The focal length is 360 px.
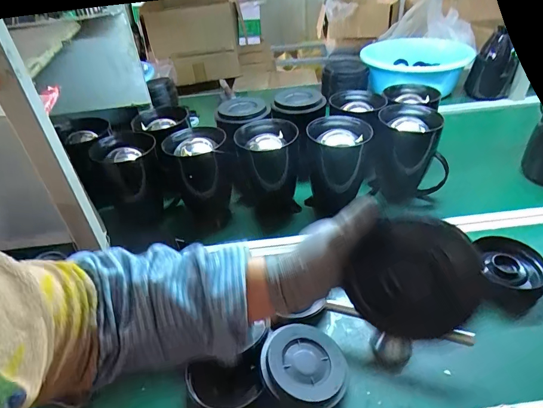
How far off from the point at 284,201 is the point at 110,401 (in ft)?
1.649

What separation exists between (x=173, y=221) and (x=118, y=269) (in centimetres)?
52.9

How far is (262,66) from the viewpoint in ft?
6.993

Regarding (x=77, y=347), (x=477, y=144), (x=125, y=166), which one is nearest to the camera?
(x=77, y=347)

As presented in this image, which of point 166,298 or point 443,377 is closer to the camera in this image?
point 166,298

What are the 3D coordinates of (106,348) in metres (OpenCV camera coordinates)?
(-0.143, 0.125, 0.317)

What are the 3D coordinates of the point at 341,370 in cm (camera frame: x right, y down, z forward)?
(9.7, 22.8, 50.2)

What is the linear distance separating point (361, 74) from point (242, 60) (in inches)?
38.41

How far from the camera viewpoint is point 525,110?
1137 millimetres

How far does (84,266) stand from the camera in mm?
346

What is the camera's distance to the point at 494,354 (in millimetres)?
539

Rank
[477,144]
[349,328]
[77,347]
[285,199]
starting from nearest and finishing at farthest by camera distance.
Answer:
[77,347] → [349,328] → [285,199] → [477,144]

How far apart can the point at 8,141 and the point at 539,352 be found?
2.764 feet

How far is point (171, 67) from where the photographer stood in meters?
1.681

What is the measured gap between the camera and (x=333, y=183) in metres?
0.776

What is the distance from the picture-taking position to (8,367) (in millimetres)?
229

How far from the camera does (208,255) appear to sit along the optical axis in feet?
1.147

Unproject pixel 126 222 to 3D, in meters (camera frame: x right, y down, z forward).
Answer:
(-0.344, 0.044, 0.865)

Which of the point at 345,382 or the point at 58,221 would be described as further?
the point at 58,221

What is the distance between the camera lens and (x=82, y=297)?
1.034ft

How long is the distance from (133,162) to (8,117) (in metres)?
0.231

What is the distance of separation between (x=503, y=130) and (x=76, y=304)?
1.308 metres

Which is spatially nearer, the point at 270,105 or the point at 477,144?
the point at 270,105
